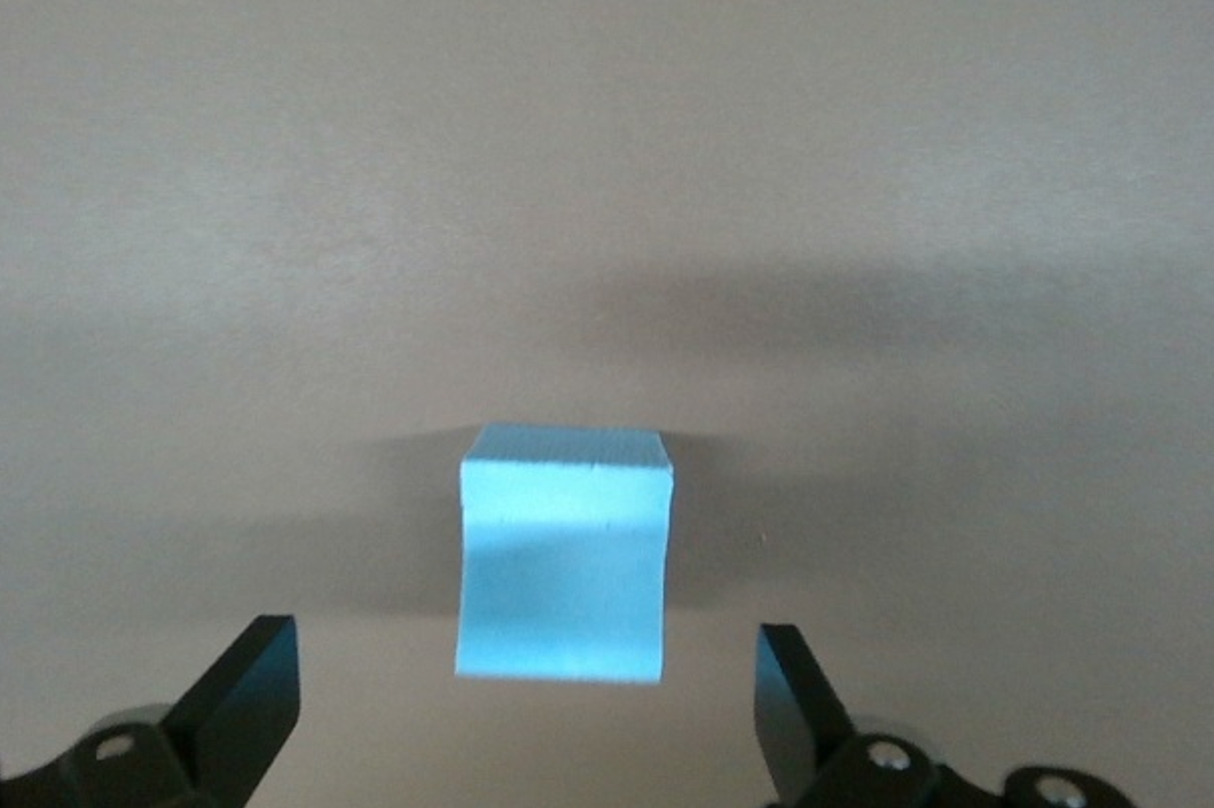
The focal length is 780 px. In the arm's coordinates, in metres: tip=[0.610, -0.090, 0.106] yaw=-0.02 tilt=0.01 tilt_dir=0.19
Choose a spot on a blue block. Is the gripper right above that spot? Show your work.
Blue block: pixel (563, 505)
Spot straight below the gripper: (537, 591)
Error right in the image ~ 0.008 m
Error up in the image ~ 0.023 m
Image right, in the arm's axes = (cos(yaw), sin(yaw)) = (cos(-0.02), sin(-0.02)) = (1.000, -0.020)
Image up, in the arm's axes = (-sin(yaw), cos(yaw)) = (0.020, 1.000)
Move = error right * image right + error up * image up = 0.008 * (1.000, -0.020) + 0.023 * (0.020, 1.000) = (0.008, 0.023) m
Goal = tip + move = (0.610, -0.090) + (0.008, 0.023) = (0.618, -0.067) m
Distance to move = sqrt(0.008**2 + 0.023**2) = 0.024 m
Lined up (within 0.02 m)? 0.024 >= 0.02, so no
